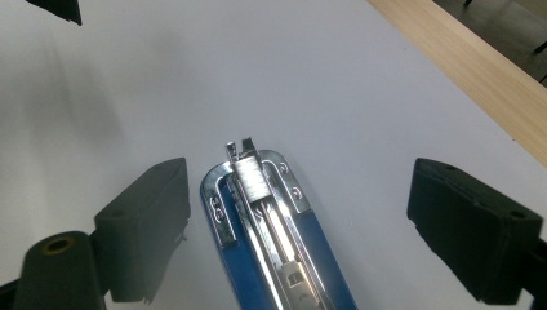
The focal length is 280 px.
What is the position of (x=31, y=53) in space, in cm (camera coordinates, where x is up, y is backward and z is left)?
(8.6, -23.3, 20.2)

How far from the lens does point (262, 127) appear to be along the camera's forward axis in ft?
0.662

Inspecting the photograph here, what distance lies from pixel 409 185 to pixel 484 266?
0.119m

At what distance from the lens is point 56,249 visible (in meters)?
0.060

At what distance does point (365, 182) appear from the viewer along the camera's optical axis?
18.1 cm

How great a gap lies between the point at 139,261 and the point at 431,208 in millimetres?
83

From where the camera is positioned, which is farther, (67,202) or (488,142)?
(488,142)

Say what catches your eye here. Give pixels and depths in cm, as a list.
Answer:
- stapler (258, 233): 13.5 cm

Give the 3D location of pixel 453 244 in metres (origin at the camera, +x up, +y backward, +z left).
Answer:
(-0.025, -0.078, -0.051)

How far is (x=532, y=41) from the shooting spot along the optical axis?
135.8cm

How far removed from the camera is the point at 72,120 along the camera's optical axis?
200 mm

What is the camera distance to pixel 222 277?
0.151 meters

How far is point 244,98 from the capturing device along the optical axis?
0.215 meters

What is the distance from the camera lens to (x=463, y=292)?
14.9 centimetres

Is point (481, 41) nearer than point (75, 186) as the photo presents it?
No

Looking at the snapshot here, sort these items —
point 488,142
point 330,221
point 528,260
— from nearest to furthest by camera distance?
1. point 528,260
2. point 330,221
3. point 488,142

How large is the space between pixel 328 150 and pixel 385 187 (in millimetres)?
44

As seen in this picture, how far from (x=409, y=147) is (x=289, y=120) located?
8.6 cm
